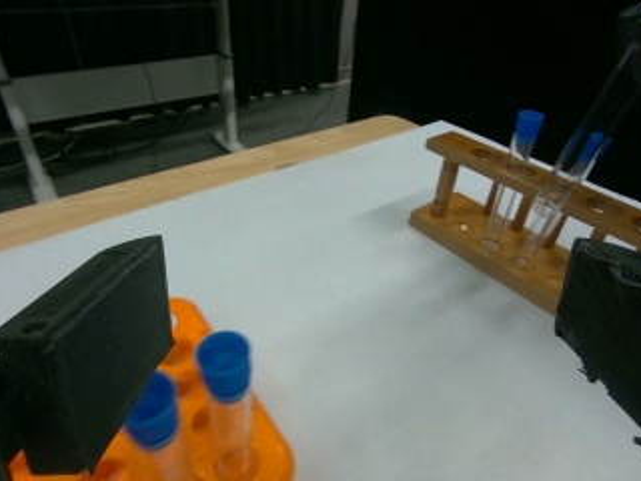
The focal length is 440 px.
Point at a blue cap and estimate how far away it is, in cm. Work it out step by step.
Location: (223, 347)
Edges: (223, 331), (223, 401)
Size in pixels = 401 - 331 = 70 px
Real size ~ 2.1 cm
Depth = focal length * real size / size in pixels = 440 * 2.1 / 70 = 13.2 cm
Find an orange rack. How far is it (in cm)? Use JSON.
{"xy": [193, 417], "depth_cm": 18.8}
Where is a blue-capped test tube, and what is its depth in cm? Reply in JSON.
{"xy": [529, 117], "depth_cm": 29.6}
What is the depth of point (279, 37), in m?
2.285
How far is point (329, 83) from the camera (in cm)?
268.1
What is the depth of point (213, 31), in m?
2.058
